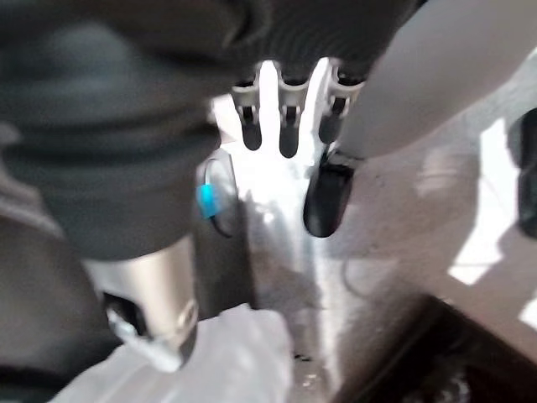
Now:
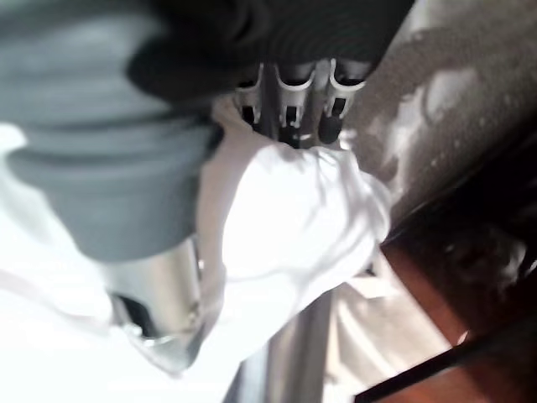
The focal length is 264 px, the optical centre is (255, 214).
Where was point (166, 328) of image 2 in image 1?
on the gripper
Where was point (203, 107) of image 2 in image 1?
on the gripper
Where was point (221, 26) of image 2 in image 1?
on the gripper
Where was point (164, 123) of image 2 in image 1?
on the gripper
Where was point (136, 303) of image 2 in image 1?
on the gripper
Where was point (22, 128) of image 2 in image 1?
on the gripper
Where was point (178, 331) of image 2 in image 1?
on the gripper
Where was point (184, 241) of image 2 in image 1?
on the gripper
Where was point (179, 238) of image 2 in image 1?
on the gripper
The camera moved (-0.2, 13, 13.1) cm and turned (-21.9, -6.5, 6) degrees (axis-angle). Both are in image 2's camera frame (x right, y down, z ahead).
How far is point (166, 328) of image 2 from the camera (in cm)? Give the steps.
Match in image 1: it moves with the camera, so can't triangulate
Depth: about 8.2 cm
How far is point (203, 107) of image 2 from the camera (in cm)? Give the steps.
Match in image 1: it moves with the camera, so can't triangulate
Depth: about 5.8 cm
